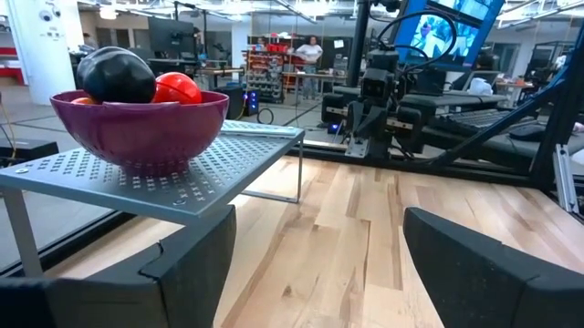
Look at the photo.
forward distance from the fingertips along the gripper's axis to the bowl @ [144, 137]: 13.6 cm.
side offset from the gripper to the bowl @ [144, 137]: Left: 13.3 cm.
